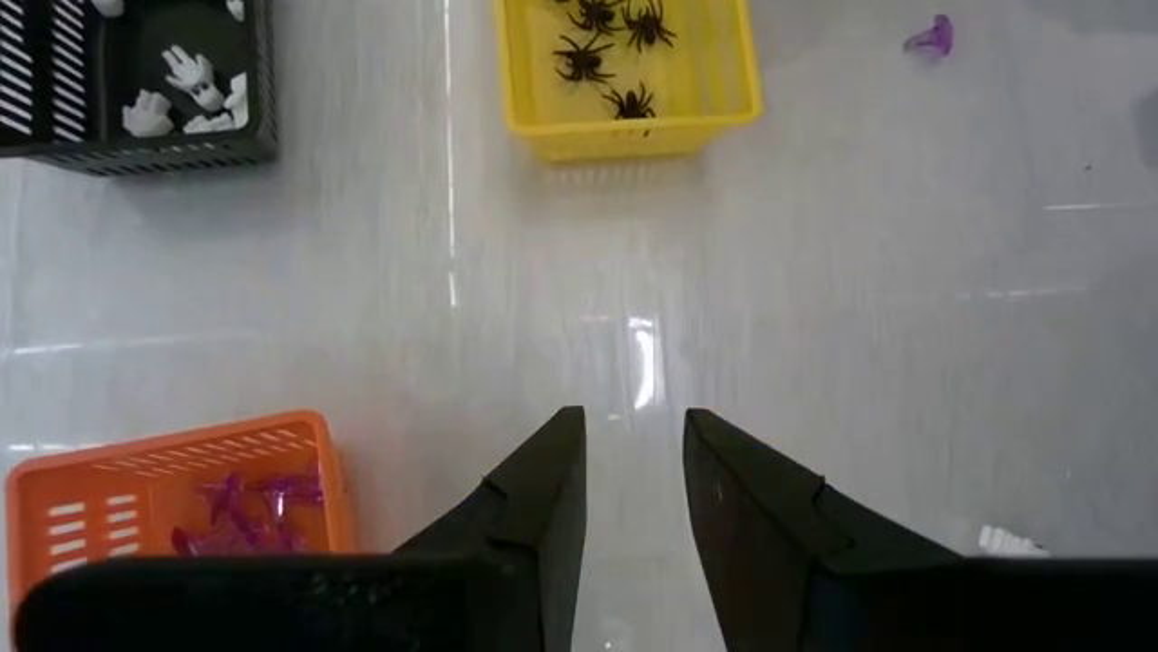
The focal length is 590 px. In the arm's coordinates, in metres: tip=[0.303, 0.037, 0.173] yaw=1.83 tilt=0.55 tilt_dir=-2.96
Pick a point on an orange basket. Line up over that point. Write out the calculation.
Orange basket: at (172, 444)
Where the gripper would land: (588, 446)
Gap right in the image: about -0.160 m
Gap up in the image: about -0.001 m
Image right, in the arm's axes = (cos(yaw), sin(yaw)) = (cos(1.83), sin(1.83)) = (-0.256, 0.967)
Image up, in the arm's axes = (-sin(yaw), cos(yaw)) = (-0.967, -0.256)
Move = gap right * image right + gap up * image up = -0.160 * (-0.256, 0.967) + (-0.001) * (-0.967, -0.256) = (0.042, -0.154) m
New position = tip + move = (0.303, 0.037) + (0.042, -0.154) = (0.345, -0.117) m
Length of the move = sqrt(0.042^2 + (-0.154)^2) = 0.160 m
Lined up before moving (within 0.02 m)? 0.160 >= 0.02, so no
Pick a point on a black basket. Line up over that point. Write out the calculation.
Black basket: at (181, 162)
Where the gripper would land: (588, 446)
Gap right in the image: about -0.195 m
Gap up in the image: about 0.130 m
Image right, in the arm's axes = (cos(yaw), sin(yaw)) = (cos(1.83), sin(1.83)) = (-0.256, 0.967)
Image up, in the arm's axes = (-sin(yaw), cos(yaw)) = (-0.967, -0.256)
Move = gap right * image right + gap up * image up = -0.195 * (-0.256, 0.967) + 0.130 * (-0.967, -0.256) = (-0.076, -0.222) m
New position = tip + move = (0.303, 0.037) + (-0.076, -0.222) = (0.227, -0.185) m
Length of the move = sqrt((-0.076)^2 + (-0.222)^2) = 0.235 m
Lined up before moving (within 0.02 m)? 0.235 >= 0.02, so no
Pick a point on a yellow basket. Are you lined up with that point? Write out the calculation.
Yellow basket: at (632, 134)
Where the gripper would land: (588, 446)
Gap right in the image: about 0.017 m
Gap up in the image: about 0.137 m
Image right, in the arm's axes = (cos(yaw), sin(yaw)) = (cos(1.83), sin(1.83)) = (-0.256, 0.967)
Image up, in the arm's axes = (-sin(yaw), cos(yaw)) = (-0.967, -0.256)
Move = gap right * image right + gap up * image up = 0.017 * (-0.256, 0.967) + 0.137 * (-0.967, -0.256) = (-0.137, -0.019) m
New position = tip + move = (0.303, 0.037) + (-0.137, -0.019) = (0.166, 0.018) m
Length of the move = sqrt((-0.137)^2 + (-0.019)^2) = 0.138 m
Lined up (within 0.02 m)? 0.138 >= 0.02, so no
